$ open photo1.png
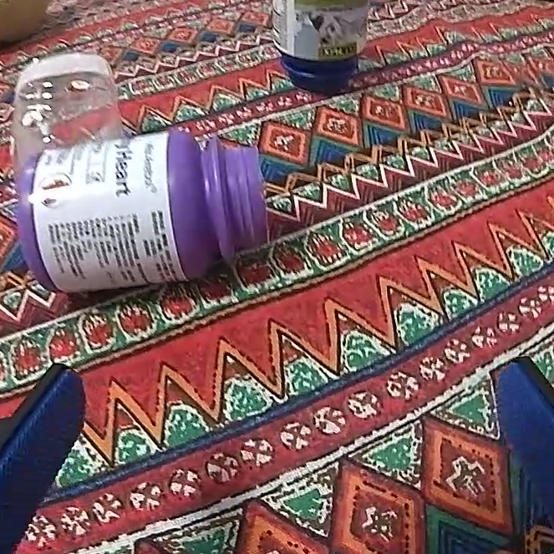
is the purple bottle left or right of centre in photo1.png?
left
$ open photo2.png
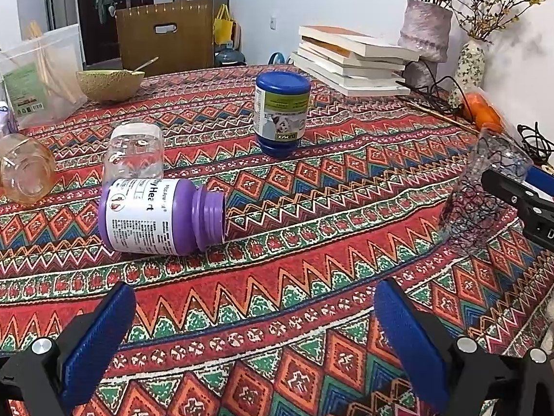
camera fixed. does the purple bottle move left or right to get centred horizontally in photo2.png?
right
